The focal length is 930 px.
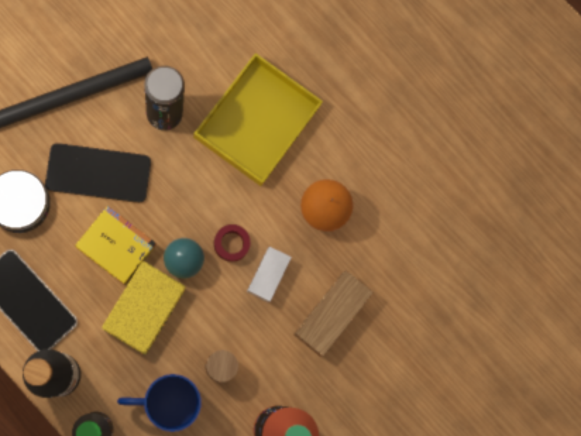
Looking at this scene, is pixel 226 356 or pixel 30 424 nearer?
pixel 226 356

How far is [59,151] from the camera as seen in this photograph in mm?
1307

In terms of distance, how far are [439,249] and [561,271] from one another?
0.183 metres

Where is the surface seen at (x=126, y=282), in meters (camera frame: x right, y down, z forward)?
(-0.230, 0.091, 1.288)

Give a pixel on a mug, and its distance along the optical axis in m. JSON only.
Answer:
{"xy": [169, 402], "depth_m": 1.270}

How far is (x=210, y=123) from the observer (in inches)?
53.15

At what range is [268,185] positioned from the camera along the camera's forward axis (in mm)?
1348

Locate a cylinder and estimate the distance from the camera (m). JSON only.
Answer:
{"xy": [222, 366], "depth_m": 1.247}

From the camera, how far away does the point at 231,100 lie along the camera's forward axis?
136.0cm

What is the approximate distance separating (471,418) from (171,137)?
23.04 inches

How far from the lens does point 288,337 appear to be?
131.2 centimetres

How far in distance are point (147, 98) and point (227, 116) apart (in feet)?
0.527

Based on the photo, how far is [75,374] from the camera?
1.181 metres

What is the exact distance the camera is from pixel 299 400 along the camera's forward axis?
129.9 centimetres

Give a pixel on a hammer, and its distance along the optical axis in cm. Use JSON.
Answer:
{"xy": [21, 110], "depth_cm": 129.3}

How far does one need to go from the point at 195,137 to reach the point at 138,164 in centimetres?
9.0

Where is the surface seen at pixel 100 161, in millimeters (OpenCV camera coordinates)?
(-270, -81, 1313)

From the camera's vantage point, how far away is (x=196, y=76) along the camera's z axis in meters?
1.363
